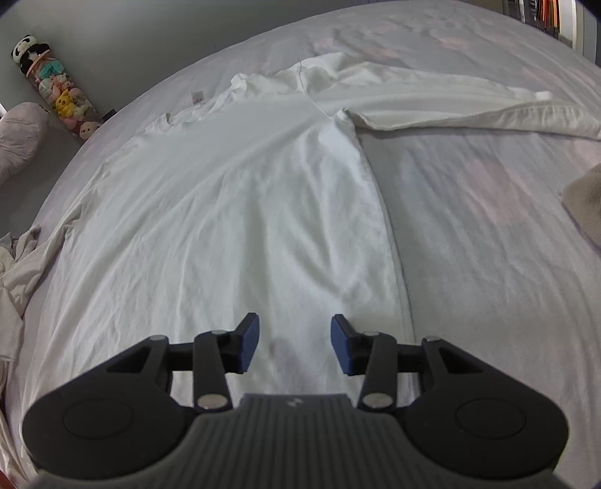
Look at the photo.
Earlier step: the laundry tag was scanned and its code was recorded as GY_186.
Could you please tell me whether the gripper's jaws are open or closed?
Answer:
They are open.
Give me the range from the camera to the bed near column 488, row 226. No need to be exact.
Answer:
Around 17 centimetres.
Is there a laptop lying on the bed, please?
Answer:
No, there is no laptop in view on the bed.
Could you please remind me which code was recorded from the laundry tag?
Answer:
The code recorded from the laundry tag was GY_186.
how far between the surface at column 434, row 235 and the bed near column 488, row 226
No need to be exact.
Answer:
Around 5 centimetres.
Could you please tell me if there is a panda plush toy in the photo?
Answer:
Yes, there is a panda plush toy near the upper left corner.
